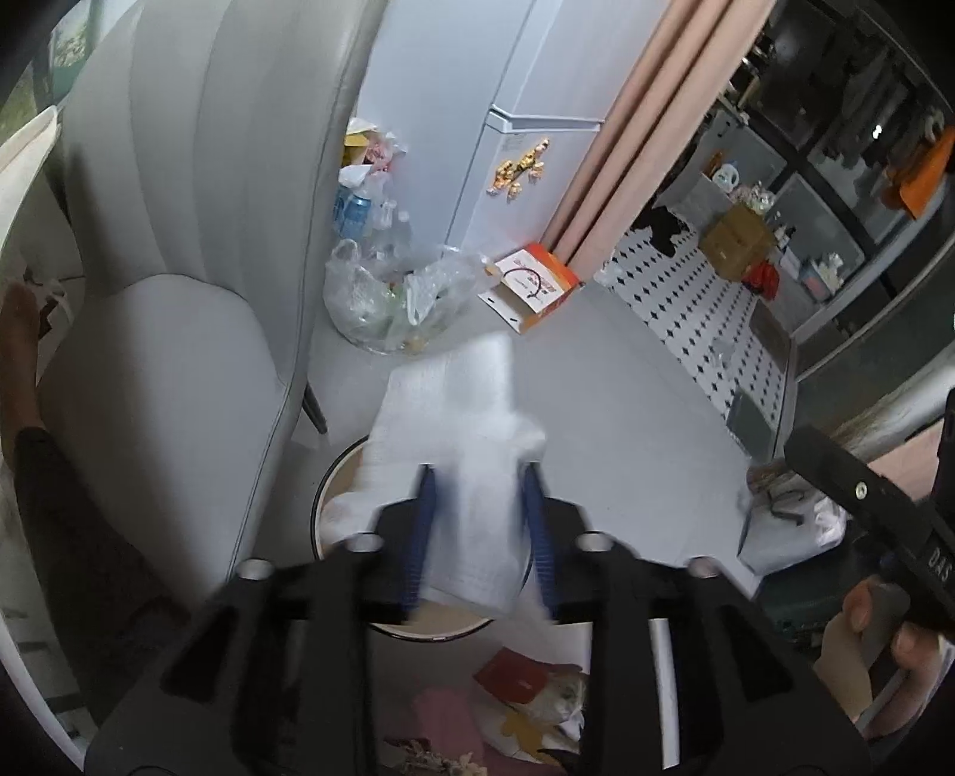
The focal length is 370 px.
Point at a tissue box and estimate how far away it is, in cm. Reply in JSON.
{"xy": [535, 286], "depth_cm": 105.6}
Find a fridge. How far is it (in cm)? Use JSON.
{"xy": [469, 82], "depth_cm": 56.7}
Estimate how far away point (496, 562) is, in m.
0.11
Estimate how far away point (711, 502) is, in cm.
102.1
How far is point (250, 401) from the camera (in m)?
0.34
